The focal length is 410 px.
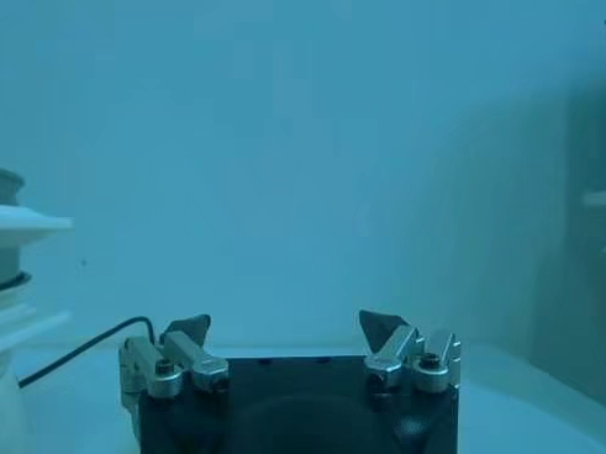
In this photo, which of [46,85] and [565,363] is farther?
[565,363]

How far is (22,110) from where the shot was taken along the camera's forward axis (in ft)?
1.53

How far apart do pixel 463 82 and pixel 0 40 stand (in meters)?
0.58

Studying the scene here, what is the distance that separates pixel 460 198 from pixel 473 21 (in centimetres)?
23.5

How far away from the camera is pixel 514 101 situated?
592 mm

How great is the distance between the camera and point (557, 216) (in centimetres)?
64.7

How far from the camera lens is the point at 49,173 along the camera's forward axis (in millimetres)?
481

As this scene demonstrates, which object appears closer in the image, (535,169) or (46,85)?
(46,85)

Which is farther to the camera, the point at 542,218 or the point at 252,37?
the point at 542,218

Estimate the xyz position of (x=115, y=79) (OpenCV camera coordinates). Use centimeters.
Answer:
(-22.7, -17.8, 47.7)

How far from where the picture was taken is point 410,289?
611 millimetres

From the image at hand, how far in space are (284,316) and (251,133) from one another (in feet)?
0.84

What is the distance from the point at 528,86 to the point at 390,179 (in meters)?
0.24

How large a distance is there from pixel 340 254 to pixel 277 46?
0.937 feet

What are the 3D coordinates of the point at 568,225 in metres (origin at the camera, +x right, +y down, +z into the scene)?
(0.411, -0.002, 0.656)

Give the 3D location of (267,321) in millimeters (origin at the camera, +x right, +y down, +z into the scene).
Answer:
(-52, 134, 574)

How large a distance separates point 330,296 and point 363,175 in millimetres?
177

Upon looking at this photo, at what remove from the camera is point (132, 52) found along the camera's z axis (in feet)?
1.56

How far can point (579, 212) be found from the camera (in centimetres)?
65.9

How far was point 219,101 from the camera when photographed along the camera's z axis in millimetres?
505

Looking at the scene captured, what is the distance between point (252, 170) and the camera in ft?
1.74
